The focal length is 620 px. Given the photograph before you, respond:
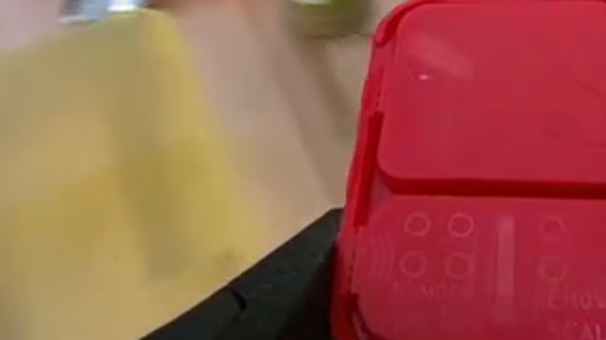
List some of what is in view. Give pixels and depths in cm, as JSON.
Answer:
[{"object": "red flip lid", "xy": [508, 187], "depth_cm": 8.1}]

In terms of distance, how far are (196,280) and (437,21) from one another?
0.584ft

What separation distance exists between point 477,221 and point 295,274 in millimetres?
25

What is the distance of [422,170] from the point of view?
3.33 inches

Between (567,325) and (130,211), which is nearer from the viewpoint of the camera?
(567,325)

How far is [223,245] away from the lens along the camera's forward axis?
25.4 centimetres

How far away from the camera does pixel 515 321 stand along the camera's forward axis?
73 mm

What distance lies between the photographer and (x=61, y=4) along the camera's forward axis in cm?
33.5

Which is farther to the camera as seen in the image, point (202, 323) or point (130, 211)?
point (130, 211)

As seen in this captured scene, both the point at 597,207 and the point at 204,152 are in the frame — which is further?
the point at 204,152

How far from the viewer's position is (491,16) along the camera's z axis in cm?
9.3

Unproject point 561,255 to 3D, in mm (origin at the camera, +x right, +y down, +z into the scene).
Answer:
(33, 11, 74)

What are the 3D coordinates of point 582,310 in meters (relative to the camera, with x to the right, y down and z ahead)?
(0.034, 0.017, 0.071)

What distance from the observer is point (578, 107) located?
0.082 m

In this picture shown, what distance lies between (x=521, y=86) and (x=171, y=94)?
0.227 m

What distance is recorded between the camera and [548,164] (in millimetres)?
79

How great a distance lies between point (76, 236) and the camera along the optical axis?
0.885 feet
